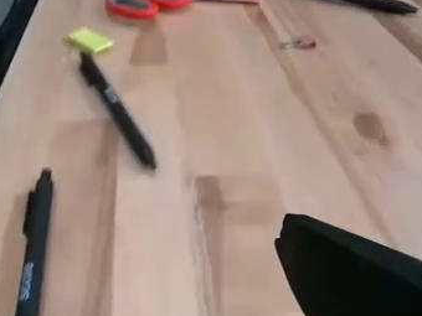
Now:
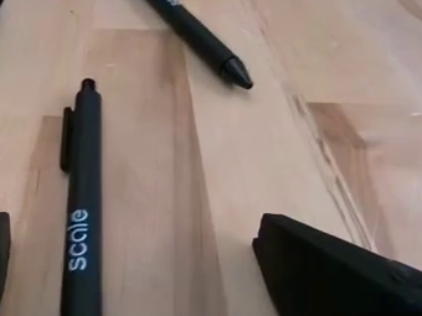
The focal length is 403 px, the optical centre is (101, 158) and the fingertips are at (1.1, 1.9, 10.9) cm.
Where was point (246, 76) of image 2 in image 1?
[153, 161]
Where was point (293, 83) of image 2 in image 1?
[190, 160]
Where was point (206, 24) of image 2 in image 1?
[135, 118]
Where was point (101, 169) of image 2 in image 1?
[47, 234]
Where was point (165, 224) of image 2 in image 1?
[83, 271]
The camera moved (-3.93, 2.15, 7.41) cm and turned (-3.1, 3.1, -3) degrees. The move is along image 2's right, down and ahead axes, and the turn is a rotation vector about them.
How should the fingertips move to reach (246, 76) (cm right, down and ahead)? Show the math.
Same point in image 1: (153, 161)
Lens distortion: small
Without the rotation = (153, 161) rotated by (3.1, -3.1, 3) degrees = (131, 141)
Disparity in x = 131 - 246 = -115 px
Pixels from centre = 131 - 101 = 30 px
Depth = (focal length · move right - pixels from centre · move ahead) / disparity = (403 · (-3.93) - 30 · 7.41) / (-115) = (-1583.79 - 222.3) / (-115) = -1806.09 / (-115) = 15.7 cm
Right of the camera = (x - centre x) · depth / focal length = (246 - 101) · 15.7 / 403 = 5.6 cm
Down from the camera = (y - centre y) · depth / focal length = (76 - 158) · 15.7 / 403 = -3.2 cm
From the fingertips = (right, down, depth) - fingertips = (5.6, -3.2, 15.7) - (1.1, 1.9, 10.9) = (4.5, -5.1, 4.8) cm
Between the fingers? no
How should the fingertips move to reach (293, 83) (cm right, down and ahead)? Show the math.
Same point in image 1: (190, 160)
Lens distortion: small
Without the rotation = (190, 160) rotated by (3.1, -3.1, 3) degrees = (168, 142)
Disparity in x = 168 - 293 = -125 px
Pixels from centre = 168 - 101 = 67 px
Depth = (focal length · move right - pixels from centre · move ahead) / disparity = (403 · (-3.93) - 67 · 7.41) / (-125) = (-1583.79 - 496.47) / (-125) = -2080.26 / (-125) = 16.6 cm
Right of the camera = (x - centre x) · depth / focal length = (293 - 101) · 16.6 / 403 = 7.9 cm
Down from the camera = (y - centre y) · depth / focal length = (83 - 158) · 16.6 / 403 = -3.1 cm
From the fingertips = (right, down, depth) - fingertips = (7.9, -3.1, 16.6) - (1.1, 1.9, 10.9) = (6.8, -5.0, 5.7) cm
Between the fingers? no
